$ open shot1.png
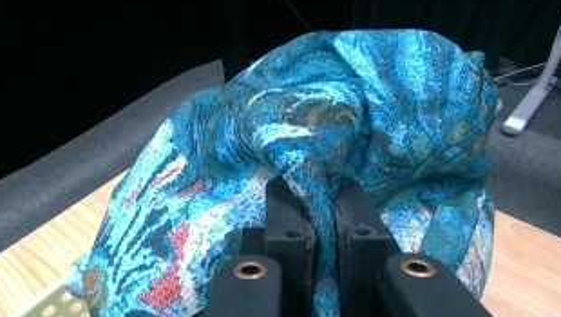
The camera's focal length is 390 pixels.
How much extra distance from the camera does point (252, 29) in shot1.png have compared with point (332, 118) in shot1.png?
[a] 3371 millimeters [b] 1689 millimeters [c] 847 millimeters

[b]

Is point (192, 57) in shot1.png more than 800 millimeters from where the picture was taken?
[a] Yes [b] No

[a]

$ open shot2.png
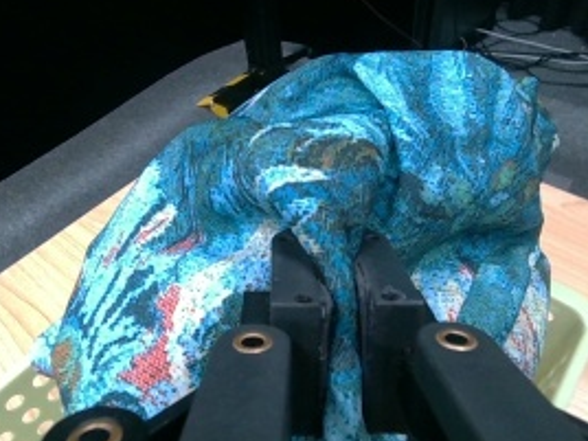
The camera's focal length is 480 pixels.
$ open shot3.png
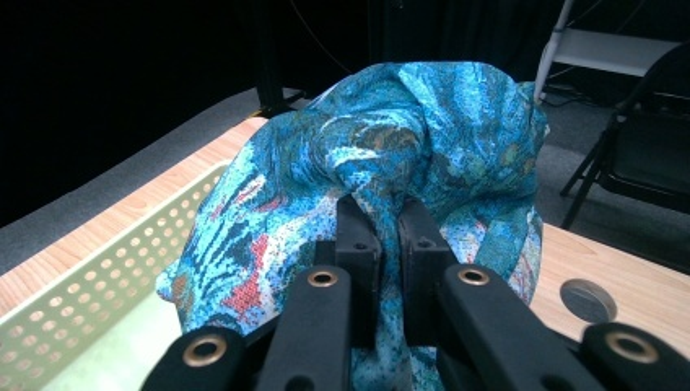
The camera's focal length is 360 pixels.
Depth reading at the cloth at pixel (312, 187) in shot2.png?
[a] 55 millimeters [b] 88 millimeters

[b]

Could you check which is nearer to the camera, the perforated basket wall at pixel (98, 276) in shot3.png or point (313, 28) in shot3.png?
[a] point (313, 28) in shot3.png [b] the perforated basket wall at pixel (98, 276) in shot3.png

[b]

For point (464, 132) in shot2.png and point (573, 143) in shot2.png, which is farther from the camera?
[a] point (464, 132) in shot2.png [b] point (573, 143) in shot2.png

[b]

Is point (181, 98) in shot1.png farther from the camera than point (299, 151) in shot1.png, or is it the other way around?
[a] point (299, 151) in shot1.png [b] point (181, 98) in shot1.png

[b]

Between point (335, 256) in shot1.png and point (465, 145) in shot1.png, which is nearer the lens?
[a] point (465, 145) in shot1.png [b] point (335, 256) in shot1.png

[b]

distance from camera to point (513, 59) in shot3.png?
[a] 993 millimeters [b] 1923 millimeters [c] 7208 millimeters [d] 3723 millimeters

[b]

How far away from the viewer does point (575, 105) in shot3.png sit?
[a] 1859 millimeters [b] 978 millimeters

[a]

